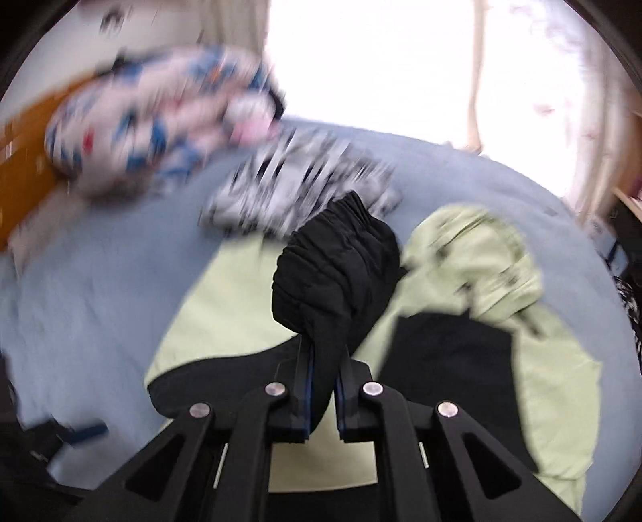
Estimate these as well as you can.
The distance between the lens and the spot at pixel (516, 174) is 0.724 m.
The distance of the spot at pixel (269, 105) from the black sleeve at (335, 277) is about 0.870 m.
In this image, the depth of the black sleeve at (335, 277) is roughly 0.109 m.
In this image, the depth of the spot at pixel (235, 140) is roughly 0.686 m.
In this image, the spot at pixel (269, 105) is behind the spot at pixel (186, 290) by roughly 0.388 m.
